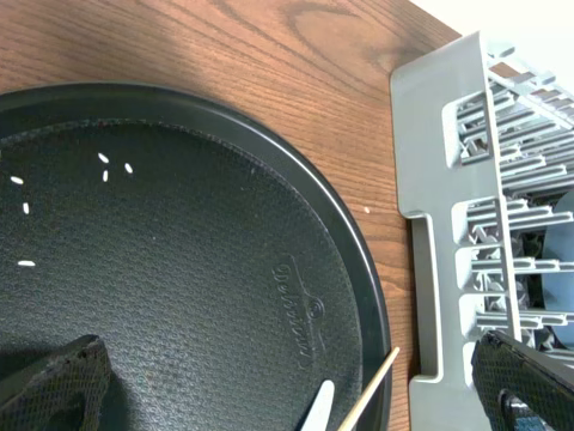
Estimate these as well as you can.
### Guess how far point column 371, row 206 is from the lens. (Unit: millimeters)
369

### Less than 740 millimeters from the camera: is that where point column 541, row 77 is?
Yes

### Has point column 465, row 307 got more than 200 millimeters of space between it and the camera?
Yes

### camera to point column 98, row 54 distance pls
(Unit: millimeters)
245

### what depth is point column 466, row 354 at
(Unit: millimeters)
319

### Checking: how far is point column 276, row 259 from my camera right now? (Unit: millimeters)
292

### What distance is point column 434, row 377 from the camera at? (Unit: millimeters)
337

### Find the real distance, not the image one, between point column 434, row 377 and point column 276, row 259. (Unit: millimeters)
181

